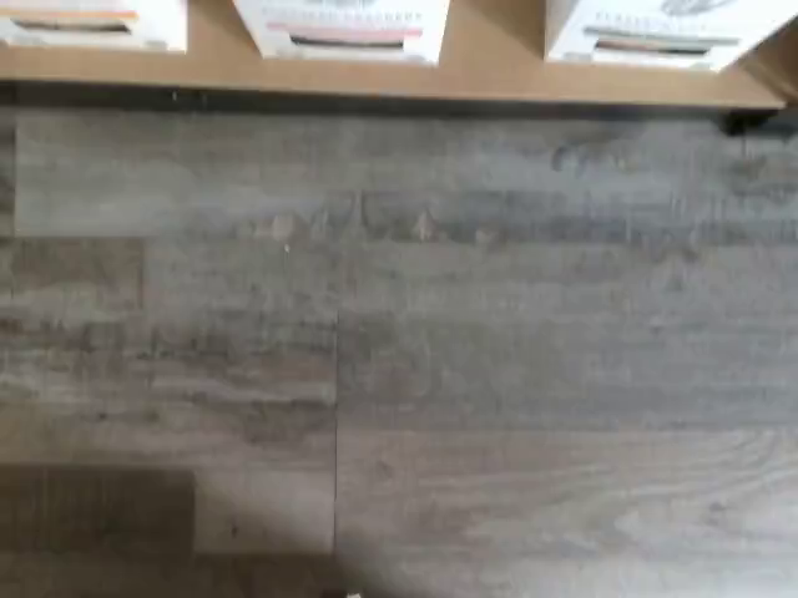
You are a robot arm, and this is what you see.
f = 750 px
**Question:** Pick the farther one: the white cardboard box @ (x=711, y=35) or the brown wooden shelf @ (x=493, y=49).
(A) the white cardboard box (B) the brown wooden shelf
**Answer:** B

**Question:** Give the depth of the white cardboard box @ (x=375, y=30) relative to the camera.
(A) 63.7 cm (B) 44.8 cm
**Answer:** B

